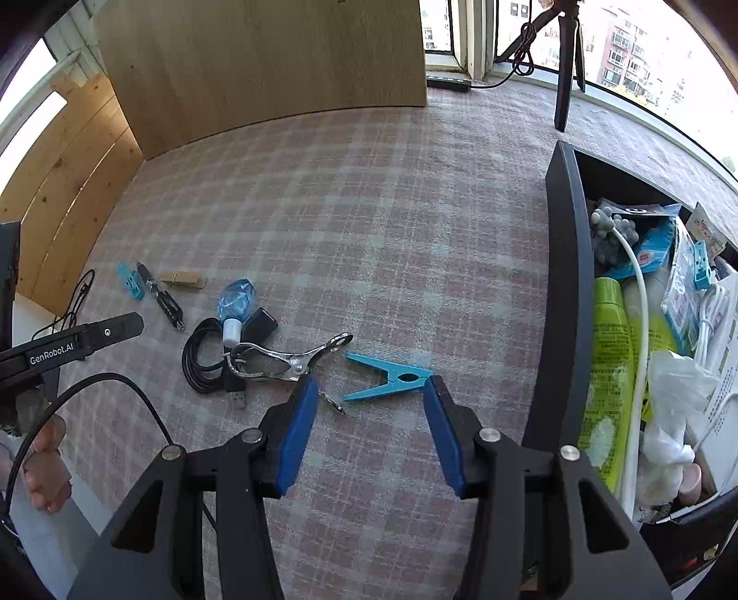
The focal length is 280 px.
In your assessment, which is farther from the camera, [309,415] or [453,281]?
[453,281]

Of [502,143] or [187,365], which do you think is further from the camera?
[502,143]

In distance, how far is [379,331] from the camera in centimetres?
18.2

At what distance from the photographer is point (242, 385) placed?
6.98 inches

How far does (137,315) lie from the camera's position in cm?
16.5

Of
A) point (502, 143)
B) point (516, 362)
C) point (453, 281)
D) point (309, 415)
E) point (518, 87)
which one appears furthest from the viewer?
point (518, 87)

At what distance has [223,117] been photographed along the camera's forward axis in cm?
31.2

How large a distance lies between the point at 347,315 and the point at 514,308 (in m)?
0.113

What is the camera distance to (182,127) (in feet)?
1.063

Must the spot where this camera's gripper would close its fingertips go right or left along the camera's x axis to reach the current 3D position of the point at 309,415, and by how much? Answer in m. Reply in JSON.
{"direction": "left", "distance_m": 0.023}

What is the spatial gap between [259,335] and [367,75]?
303 mm

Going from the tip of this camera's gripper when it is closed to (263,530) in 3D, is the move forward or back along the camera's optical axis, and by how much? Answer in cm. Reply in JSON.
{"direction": "back", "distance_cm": 8.4}

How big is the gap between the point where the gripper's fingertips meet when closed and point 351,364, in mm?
49

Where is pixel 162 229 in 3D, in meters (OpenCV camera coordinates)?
(-0.256, -0.096, 0.272)

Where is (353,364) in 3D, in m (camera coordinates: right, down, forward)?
(-0.011, 0.036, 0.177)

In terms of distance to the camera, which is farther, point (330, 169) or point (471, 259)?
point (330, 169)

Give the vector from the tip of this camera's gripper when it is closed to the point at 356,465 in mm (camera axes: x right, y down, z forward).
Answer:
(-10, 59, 23)

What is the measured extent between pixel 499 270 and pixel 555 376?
85mm

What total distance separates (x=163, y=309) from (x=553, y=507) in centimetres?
29.6

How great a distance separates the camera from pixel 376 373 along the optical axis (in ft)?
0.564

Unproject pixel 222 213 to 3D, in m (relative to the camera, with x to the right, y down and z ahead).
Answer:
(-0.154, -0.098, 0.254)

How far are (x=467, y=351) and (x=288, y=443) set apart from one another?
0.413 ft

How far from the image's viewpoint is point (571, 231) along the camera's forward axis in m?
0.141

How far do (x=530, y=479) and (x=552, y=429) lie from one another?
67 mm

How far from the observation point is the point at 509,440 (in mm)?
70

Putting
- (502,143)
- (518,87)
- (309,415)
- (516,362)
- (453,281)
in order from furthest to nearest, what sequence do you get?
(518,87)
(502,143)
(453,281)
(516,362)
(309,415)

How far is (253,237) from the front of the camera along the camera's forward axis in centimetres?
23.2
